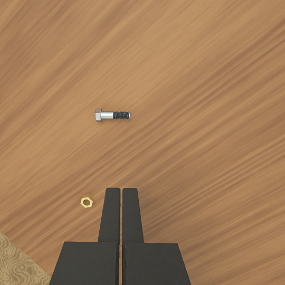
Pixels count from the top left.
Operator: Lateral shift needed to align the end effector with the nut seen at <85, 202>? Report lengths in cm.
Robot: left: 3.2cm
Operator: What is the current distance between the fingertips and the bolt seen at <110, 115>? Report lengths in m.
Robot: 0.065m
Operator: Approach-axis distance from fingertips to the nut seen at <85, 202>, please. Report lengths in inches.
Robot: 2.6in
